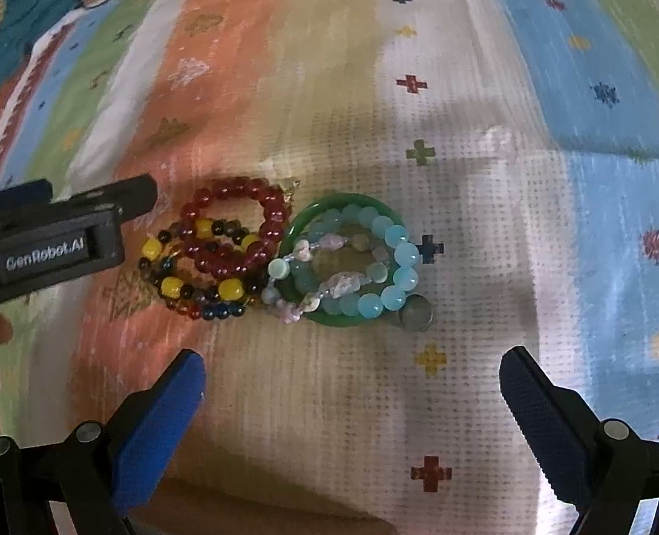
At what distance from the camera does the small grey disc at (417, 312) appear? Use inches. The camera is 7.1 inches from the small grey disc at (417, 312).
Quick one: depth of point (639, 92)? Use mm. 179 millimetres or so.
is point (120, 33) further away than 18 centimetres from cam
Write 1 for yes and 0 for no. 1
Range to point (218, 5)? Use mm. I'd say 302 millimetres.
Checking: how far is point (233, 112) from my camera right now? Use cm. I'd say 25.0 centimetres.
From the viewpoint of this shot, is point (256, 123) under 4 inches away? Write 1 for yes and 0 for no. 0
